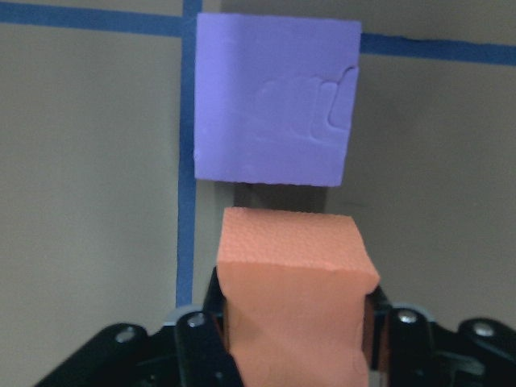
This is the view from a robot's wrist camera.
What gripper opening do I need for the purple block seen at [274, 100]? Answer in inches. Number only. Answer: 2.4
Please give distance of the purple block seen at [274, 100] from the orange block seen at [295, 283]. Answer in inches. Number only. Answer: 2.7
